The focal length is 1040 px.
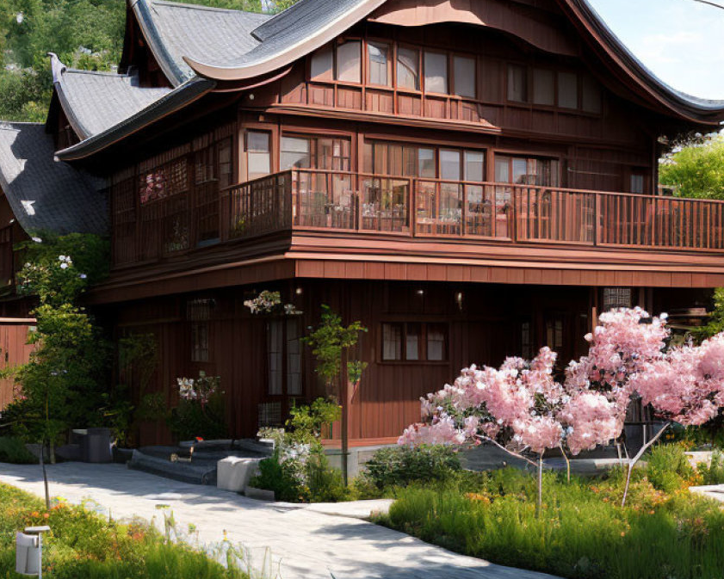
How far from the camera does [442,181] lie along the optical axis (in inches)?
681

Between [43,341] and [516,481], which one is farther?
[43,341]

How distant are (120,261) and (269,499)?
34.1 ft

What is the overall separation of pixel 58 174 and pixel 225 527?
1797 cm

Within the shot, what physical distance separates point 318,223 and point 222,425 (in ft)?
19.5

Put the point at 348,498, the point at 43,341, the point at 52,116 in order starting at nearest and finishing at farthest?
the point at 348,498 → the point at 43,341 → the point at 52,116

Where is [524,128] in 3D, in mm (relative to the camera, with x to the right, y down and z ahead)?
(3386, -3350, 21590)

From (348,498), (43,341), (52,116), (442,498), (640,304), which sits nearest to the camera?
(442,498)

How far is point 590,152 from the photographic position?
22.5 m

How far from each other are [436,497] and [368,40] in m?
10.1

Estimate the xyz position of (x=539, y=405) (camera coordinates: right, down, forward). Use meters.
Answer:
(2.54, 1.66, 14.91)

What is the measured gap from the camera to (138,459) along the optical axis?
2074cm

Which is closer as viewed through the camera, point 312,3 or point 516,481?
point 516,481

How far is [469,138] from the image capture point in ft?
69.2

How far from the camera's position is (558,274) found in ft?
61.3

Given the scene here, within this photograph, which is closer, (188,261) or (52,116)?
(188,261)

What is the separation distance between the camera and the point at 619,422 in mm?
12714

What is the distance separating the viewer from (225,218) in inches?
750

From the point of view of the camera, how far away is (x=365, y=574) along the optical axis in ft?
35.3

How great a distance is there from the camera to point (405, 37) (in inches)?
802

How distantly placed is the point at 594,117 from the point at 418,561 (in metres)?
13.7

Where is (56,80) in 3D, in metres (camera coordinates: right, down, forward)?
(-8.65, -5.92, 29.44)

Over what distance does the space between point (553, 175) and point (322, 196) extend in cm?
706
